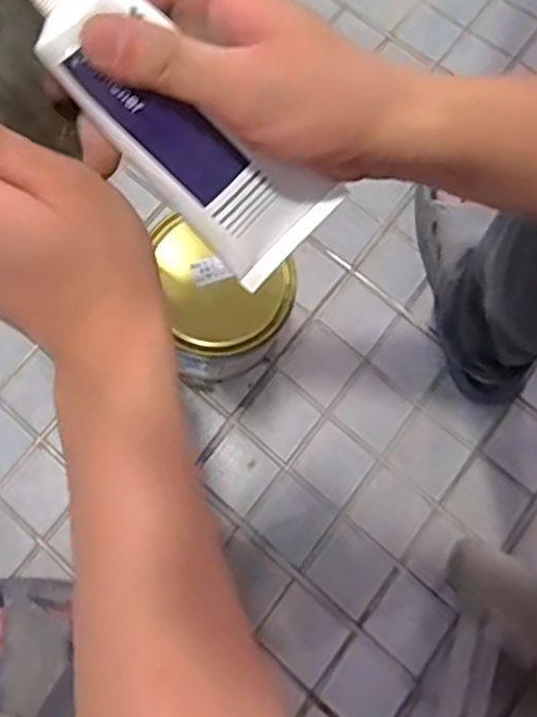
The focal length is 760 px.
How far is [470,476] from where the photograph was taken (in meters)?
0.942

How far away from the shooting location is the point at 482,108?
0.287m

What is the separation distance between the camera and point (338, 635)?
0.897m

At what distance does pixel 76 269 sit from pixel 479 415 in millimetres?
763

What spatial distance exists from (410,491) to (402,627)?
0.446ft

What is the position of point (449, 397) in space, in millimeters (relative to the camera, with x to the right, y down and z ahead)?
(208, 37, 951)

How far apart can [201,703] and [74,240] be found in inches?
5.99

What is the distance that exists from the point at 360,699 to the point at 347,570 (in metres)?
0.117

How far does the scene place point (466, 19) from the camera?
1.038 metres

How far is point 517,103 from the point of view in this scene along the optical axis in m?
0.292

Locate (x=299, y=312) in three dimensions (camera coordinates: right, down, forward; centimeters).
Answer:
(3.5, -6.0, 93.9)

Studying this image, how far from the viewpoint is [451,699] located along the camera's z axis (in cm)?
90.0

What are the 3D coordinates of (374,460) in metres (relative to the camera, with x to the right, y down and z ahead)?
(0.116, 0.106, 0.927)

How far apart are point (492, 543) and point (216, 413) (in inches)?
13.04

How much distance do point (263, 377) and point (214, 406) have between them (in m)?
0.066

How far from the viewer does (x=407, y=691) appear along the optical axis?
0.895m

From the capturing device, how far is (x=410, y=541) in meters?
0.921

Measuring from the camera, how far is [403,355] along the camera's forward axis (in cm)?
95.3
